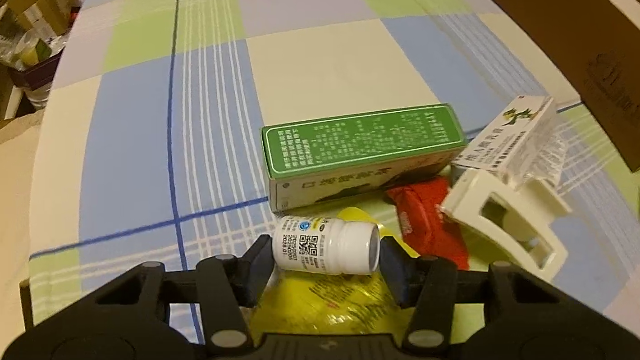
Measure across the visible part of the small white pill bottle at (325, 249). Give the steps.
True size ≈ 2.6 cm
Opposite edges: (325, 274), (327, 218)
Size in the image = √((327 - 325)² + (274 - 218)²) = 56 px
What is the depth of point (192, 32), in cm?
30.7
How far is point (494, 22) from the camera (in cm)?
37.8
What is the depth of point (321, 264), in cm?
14.4
